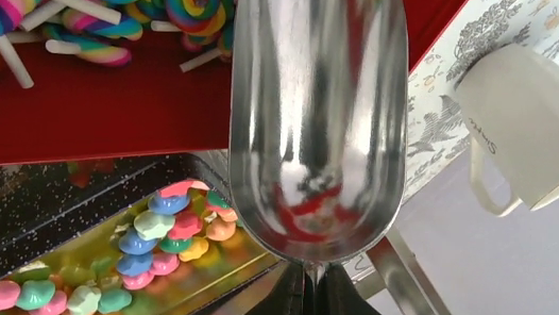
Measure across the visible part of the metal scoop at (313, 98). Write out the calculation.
Real size: about 5.2 cm
Opposite edges: (231, 96), (407, 102)
Size in the image = sqrt((407 - 231)^2 + (102 - 96)^2) = 176 px
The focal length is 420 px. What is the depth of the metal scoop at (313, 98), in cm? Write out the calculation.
Depth = focal length * real size / size in the image = 420 * 5.2 / 176 = 12.4 cm
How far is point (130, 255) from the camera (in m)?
0.277
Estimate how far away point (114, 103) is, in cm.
13.9
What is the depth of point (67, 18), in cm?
12.5
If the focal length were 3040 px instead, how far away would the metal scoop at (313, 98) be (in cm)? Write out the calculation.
Depth = focal length * real size / size in the image = 3040 * 5.2 / 176 = 89.8 cm
